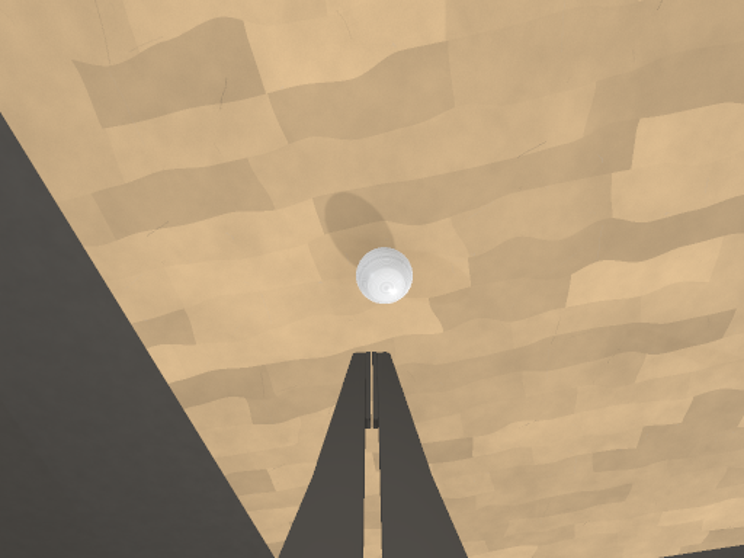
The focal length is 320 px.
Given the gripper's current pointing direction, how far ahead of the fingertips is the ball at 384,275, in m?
0.098 metres.
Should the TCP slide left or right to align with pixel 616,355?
Right.
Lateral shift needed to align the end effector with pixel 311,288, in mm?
Left 50 millimetres.
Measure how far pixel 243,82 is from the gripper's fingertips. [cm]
19.3 centimetres.
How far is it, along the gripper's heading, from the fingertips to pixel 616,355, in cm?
14.5 centimetres.
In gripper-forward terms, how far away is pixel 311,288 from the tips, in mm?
136 millimetres.
